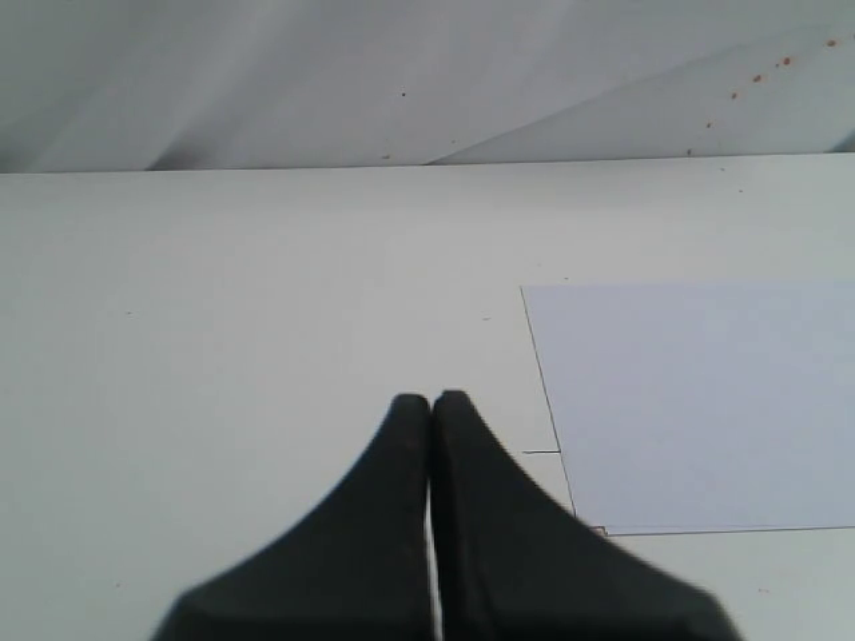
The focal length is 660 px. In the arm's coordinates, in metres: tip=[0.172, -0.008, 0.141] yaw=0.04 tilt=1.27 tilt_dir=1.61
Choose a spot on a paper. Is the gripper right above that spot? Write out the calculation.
Paper: at (702, 399)
Where the gripper would land: below the image
Offset right in the image ≈ 0.162 m
Offset up in the image ≈ 0.195 m
Image right, in the arm's axes = (cos(yaw), sin(yaw)) = (cos(0.04), sin(0.04)) = (0.999, 0.040)
Image up, in the arm's axes = (-sin(yaw), cos(yaw)) = (-0.040, 0.999)
Move = offset right · image right + offset up · image up = 0.162 · (0.999, 0.040) + 0.195 · (-0.040, 0.999) = (0.154, 0.201) m
New position = tip + move = (0.172, -0.008) + (0.154, 0.201) = (0.326, 0.193) m
Length of the move = √(0.154² + 0.201²) = 0.253 m
Lined up (within 0.02 m)? 0.253 ≥ 0.02, so no
